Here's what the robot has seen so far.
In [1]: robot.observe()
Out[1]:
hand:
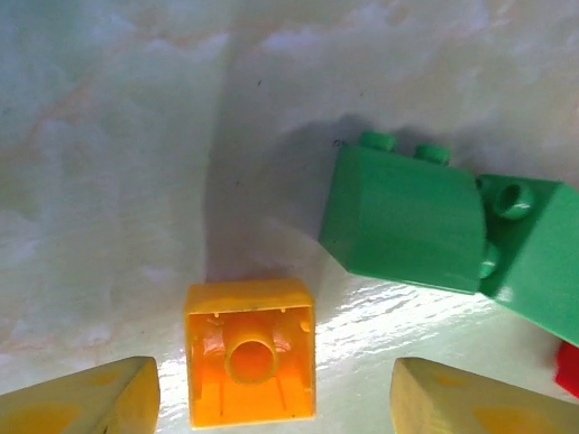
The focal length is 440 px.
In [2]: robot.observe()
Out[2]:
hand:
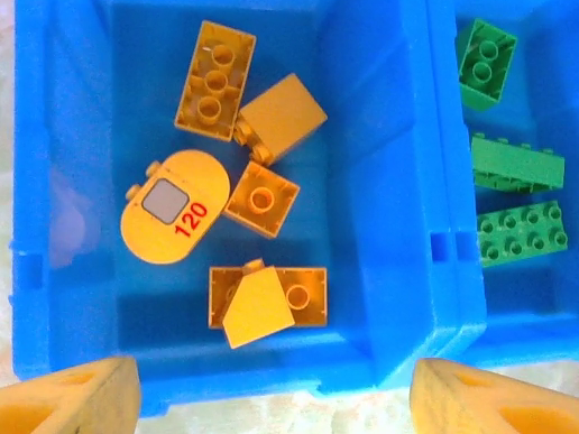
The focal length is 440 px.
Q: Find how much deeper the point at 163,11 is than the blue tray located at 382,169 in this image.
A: Around 2.6 in.
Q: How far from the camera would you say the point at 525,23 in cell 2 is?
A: Around 12.1 in.
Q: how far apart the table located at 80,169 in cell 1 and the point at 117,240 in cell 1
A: Around 0.8 in.
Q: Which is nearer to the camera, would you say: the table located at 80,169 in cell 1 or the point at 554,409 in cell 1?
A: The point at 554,409 in cell 1.
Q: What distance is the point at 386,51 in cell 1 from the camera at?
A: Around 4.8 in.
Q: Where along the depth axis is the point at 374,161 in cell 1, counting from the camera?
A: Around 4.2 in.
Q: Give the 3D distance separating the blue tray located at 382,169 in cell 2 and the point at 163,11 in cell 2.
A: Around 6.7 in.
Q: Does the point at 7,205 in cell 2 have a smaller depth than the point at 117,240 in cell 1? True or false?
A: False.
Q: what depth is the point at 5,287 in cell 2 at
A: Around 9.1 in.
